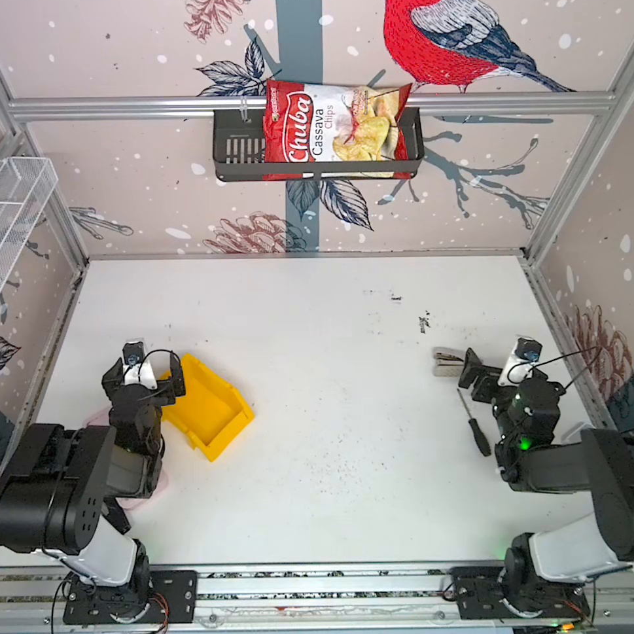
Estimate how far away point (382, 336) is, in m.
1.079
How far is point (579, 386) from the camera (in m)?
1.015
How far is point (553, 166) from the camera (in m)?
1.075
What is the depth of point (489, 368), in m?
0.838
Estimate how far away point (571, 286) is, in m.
1.119
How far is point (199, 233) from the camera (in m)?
1.232
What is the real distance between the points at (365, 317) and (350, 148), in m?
0.401
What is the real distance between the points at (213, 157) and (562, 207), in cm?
83.9
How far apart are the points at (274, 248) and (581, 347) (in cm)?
77.0
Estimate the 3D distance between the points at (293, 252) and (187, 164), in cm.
36.2
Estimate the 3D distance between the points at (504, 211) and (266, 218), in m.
0.593
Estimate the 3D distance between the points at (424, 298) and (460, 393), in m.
0.256
